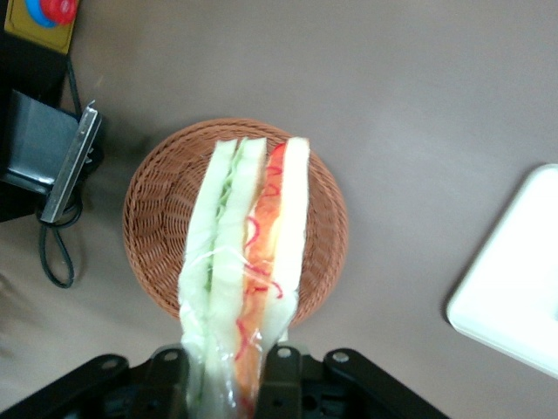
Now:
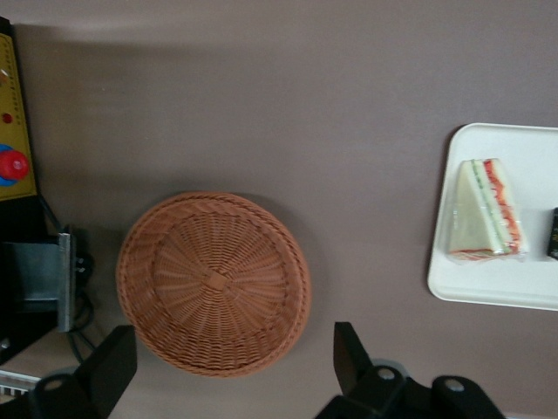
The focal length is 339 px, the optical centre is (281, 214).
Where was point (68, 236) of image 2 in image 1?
[95, 115]
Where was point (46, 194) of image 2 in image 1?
[77, 58]
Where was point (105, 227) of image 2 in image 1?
[132, 124]
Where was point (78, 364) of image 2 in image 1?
[37, 265]
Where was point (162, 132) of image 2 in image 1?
[241, 44]
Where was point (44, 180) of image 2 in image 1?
[80, 43]
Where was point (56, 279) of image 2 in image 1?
[56, 160]
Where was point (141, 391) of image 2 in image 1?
[100, 318]
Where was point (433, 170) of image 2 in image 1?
[499, 197]
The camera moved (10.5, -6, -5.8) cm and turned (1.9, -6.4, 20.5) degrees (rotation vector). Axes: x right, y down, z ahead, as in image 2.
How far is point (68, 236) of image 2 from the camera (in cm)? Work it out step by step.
Match in image 1: (95, 115)
Lens distortion: small
Corrected for the turn = (95, 115) rotated by (-1.9, 6.4, -20.5) degrees = (123, 192)
Shift in x = 123 − 68 = 55 px
Pixels from centre = 123 − 281 = -158 px
Depth = (focal length × move right − pixels from centre × move ahead) ÷ shift = (339 × 10.5 − (-158) × (-5.8)) ÷ 55 = (3559.5 − 916.4) ÷ 55 = 2643.1 ÷ 55 = 48.1 cm
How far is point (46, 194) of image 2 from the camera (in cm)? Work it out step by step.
Match in image 1: (77, 58)
Lens distortion: small
Corrected for the turn = (77, 58) rotated by (-1.9, 6.4, -20.5) degrees = (91, 149)
Shift in x = 91 − 46 = 45 px
Pixels from centre = 91 − 281 = -190 px
Depth = (focal length × move right − pixels from centre × move ahead) ÷ shift = (339 × 10.5 − (-190) × (-5.8)) ÷ 45 = (3559.5 − 1102) ÷ 45 = 2457.5 ÷ 45 = 54.6 cm
